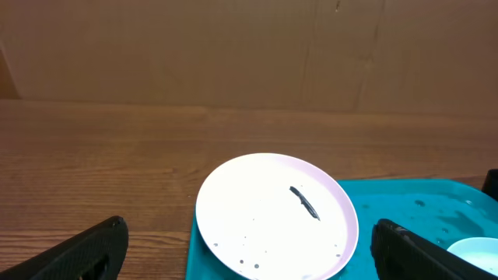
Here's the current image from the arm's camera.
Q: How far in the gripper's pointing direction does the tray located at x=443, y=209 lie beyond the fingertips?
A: It's 7.7 in.
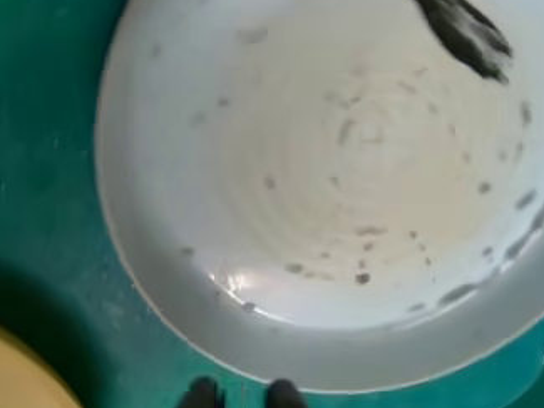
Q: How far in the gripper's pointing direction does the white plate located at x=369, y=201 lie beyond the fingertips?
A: It's 4.3 in.
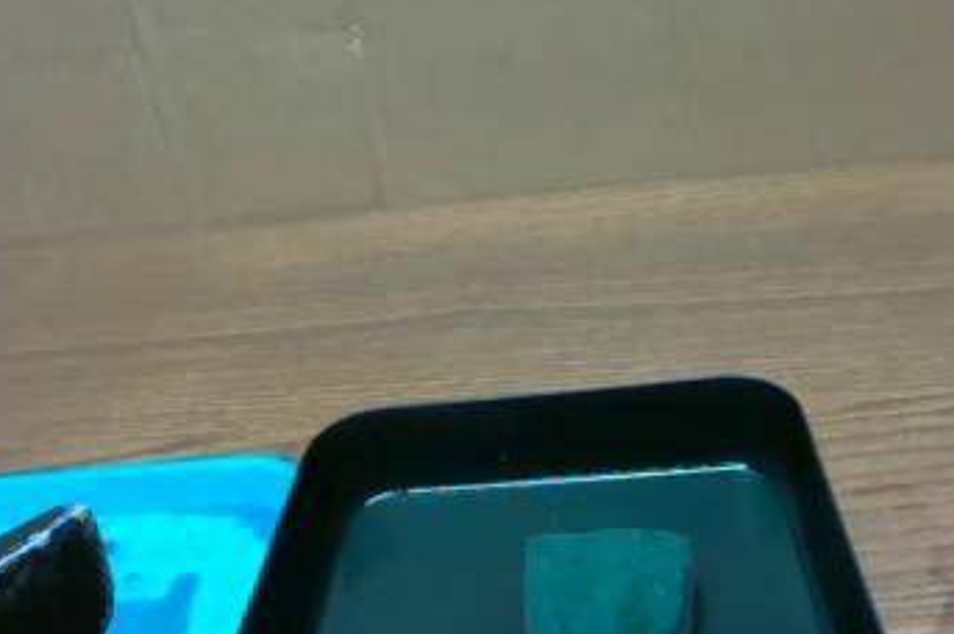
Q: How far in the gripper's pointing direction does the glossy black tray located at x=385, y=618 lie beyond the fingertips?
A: It's 6.1 in.
